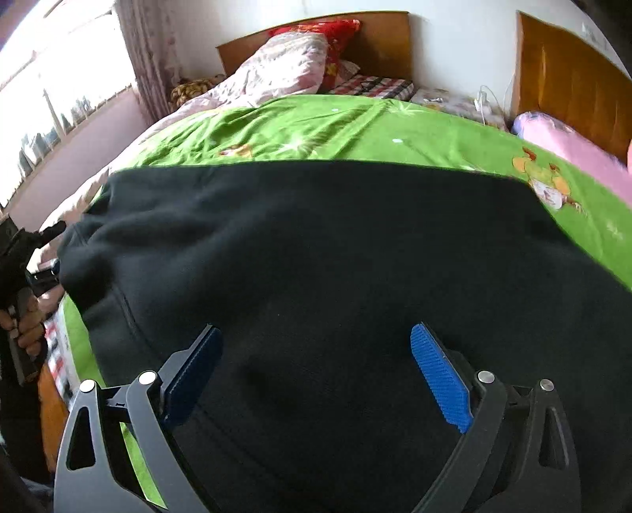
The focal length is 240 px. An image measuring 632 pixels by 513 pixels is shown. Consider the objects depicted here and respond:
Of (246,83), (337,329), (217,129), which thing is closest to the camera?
(337,329)

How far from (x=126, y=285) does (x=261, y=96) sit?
100.8cm

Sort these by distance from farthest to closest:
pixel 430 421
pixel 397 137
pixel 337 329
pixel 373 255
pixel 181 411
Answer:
pixel 397 137 > pixel 373 255 > pixel 337 329 > pixel 430 421 > pixel 181 411

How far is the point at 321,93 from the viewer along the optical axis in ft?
3.14

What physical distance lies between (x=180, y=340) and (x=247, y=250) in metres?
0.08

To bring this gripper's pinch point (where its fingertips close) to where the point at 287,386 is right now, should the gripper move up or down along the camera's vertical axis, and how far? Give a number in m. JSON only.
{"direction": "down", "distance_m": 0.026}

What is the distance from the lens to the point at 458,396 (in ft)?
0.20

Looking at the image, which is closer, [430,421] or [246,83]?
[430,421]

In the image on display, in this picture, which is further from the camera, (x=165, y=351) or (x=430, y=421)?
(x=165, y=351)

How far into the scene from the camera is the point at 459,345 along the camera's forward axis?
107 millimetres

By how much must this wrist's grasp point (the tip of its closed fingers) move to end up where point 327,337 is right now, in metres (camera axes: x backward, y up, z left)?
(0.005, -0.003, -0.004)

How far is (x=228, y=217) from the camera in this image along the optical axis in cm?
18.8

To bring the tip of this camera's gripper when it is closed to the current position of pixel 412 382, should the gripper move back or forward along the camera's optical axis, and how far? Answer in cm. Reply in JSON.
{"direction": "back", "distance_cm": 2.7}

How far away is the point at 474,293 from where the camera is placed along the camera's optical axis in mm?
120

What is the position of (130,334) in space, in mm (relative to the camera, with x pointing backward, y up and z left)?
(-140, -55, 144)

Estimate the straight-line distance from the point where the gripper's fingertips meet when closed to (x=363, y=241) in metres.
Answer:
0.06

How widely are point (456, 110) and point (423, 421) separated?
1214mm

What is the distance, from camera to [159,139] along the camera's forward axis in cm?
39.6

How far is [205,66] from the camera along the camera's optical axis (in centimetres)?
151.1

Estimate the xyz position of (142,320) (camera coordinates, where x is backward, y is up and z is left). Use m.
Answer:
(-0.145, -0.044, 0.132)

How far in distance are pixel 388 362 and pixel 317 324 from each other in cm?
4.3

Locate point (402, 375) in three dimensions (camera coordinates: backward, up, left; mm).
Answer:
(-106, -56, -41)

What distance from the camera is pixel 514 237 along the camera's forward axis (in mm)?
128

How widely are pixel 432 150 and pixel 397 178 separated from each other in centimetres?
12.1

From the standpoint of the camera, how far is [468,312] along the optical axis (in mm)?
115

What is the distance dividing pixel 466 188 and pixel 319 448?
0.20 meters
